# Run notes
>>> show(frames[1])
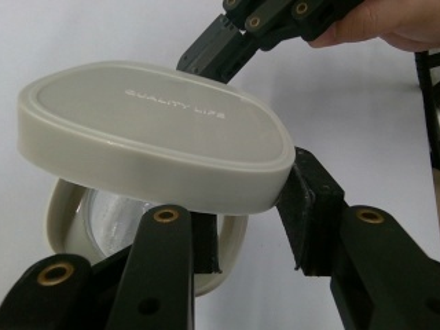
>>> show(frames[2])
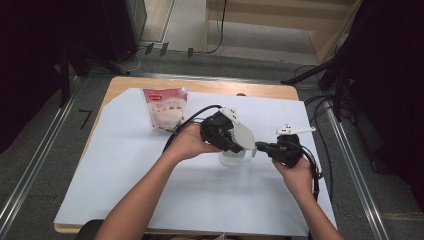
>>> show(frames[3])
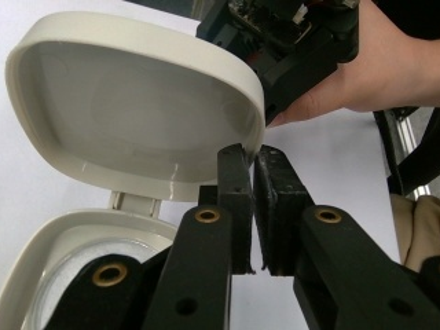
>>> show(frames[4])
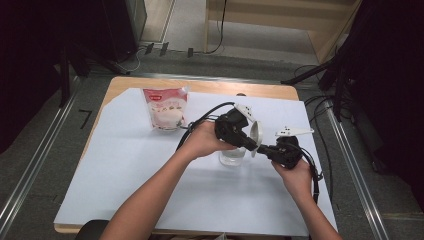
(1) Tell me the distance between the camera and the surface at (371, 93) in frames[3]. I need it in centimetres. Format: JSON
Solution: {"answer_cm": 17}
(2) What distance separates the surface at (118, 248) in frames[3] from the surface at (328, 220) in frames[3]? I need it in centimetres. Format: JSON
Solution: {"answer_cm": 9}
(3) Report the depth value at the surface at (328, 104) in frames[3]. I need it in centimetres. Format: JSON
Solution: {"answer_cm": 16}
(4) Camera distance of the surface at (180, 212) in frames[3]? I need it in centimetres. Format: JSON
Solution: {"answer_cm": 24}
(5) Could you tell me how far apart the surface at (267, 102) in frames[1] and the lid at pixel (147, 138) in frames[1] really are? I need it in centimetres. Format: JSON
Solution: {"answer_cm": 21}
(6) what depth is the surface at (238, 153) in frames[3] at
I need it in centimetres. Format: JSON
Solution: {"answer_cm": 10}
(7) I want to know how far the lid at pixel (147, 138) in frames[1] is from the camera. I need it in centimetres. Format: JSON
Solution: {"answer_cm": 8}
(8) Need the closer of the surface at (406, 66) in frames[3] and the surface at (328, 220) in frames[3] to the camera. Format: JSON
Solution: {"answer": "surface at (328, 220) in frames[3]"}
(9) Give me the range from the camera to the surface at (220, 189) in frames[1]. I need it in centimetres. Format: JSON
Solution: {"answer_cm": 8}
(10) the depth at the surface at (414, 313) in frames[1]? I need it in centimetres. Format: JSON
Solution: {"answer_cm": 5}
